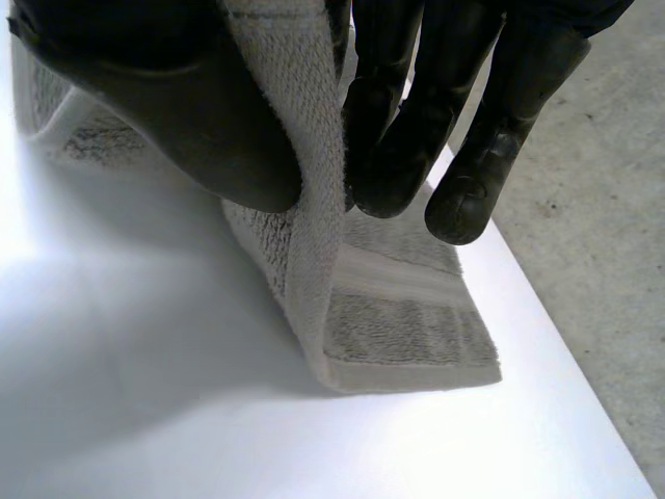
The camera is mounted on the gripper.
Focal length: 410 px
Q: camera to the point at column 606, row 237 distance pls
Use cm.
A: 50.9 centimeters
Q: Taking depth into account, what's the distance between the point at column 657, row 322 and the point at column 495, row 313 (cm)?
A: 22.1 centimeters
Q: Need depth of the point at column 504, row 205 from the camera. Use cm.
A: 58.4 centimeters
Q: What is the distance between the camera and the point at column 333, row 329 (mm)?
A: 255 millimeters
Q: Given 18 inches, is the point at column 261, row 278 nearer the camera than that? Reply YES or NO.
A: YES
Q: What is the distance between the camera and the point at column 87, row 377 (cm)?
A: 15.5 centimeters
